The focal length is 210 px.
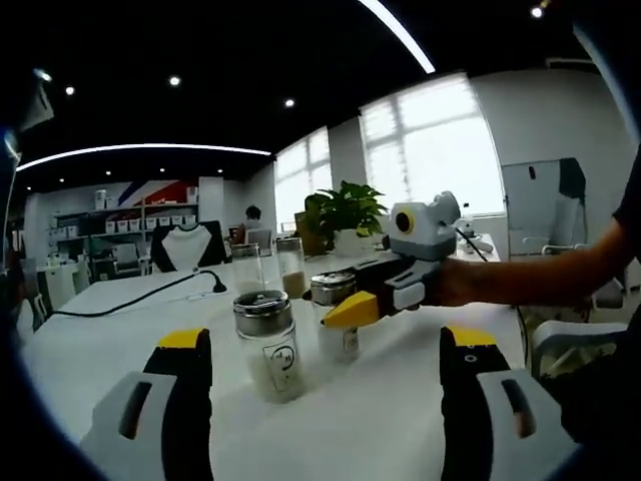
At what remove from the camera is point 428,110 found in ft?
6.622

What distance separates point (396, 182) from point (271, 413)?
266.9cm

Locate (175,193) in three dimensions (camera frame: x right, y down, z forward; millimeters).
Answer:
(-3595, -1075, 3968)

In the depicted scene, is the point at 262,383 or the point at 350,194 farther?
the point at 350,194

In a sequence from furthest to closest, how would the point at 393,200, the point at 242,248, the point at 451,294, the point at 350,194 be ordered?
the point at 393,200 → the point at 350,194 → the point at 242,248 → the point at 451,294

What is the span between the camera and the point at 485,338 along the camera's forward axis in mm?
74

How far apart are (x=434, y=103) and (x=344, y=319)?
278.6 centimetres

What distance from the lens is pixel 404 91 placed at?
7.134ft

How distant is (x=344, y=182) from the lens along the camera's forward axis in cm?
100.9

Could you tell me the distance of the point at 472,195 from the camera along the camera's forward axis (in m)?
1.836

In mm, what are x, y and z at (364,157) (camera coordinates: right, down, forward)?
(503, -1118, 2717)

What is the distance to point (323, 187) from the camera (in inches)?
133.51

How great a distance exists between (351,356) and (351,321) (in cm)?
5.5

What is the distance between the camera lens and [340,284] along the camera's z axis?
185 mm

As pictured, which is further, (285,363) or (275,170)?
(275,170)

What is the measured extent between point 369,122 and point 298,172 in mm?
1661

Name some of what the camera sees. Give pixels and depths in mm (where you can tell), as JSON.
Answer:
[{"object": "black cable", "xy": [130, 305]}, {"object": "seasoning bottle", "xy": [339, 343], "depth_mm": 185}, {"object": "plant", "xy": [343, 210], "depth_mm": 962}]

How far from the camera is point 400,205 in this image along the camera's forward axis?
227mm
